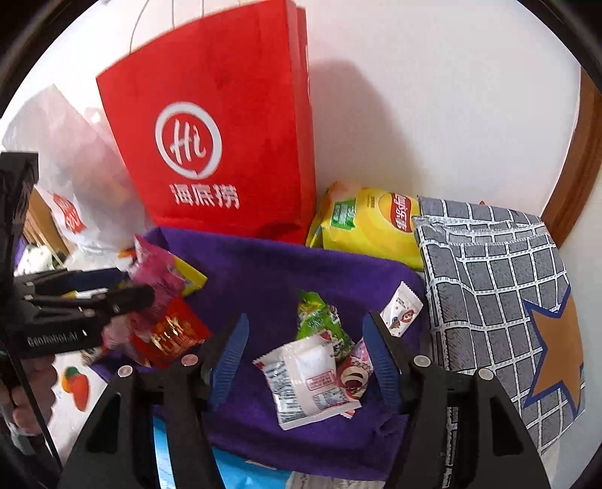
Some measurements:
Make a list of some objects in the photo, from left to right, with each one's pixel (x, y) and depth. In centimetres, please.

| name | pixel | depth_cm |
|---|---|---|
| red snack packet | [179, 329] | 19.0 |
| yellow chip bag | [195, 280] | 24.7 |
| red paper bag | [209, 119] | 16.3 |
| purple fabric bin | [262, 280] | 25.7 |
| white candy wrapper | [300, 374] | 15.8 |
| green candy packet | [314, 315] | 17.2 |
| yellow chip bag | [350, 217] | 26.0 |
| white snack packet | [404, 306] | 17.7 |

